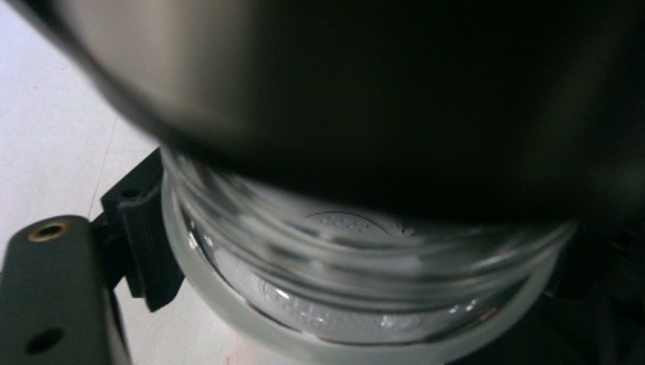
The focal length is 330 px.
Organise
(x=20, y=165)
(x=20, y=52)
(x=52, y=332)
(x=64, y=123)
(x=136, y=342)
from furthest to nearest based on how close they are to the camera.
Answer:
(x=20, y=52)
(x=64, y=123)
(x=20, y=165)
(x=136, y=342)
(x=52, y=332)

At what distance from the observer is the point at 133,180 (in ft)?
0.257

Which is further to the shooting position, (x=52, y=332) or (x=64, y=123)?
(x=64, y=123)

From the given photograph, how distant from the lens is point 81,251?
0.203 ft

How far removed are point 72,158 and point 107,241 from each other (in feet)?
0.721

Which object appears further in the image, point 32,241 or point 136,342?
point 136,342

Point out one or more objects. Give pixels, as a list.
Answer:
- clear glass jar (358, 297)

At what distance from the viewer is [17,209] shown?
0.212m

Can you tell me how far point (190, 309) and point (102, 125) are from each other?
177mm

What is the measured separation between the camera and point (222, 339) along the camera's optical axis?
0.175 m

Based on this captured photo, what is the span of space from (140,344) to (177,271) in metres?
0.123

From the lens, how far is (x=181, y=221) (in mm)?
79

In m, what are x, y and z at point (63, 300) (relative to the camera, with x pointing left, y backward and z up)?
(0.041, -0.052, -0.019)

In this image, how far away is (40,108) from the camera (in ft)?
0.892

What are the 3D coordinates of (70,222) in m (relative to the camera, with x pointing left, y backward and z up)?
(0.053, -0.069, -0.009)

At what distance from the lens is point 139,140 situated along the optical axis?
25.9 centimetres

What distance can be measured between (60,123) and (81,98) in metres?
0.034

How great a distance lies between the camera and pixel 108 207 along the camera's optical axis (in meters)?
0.073
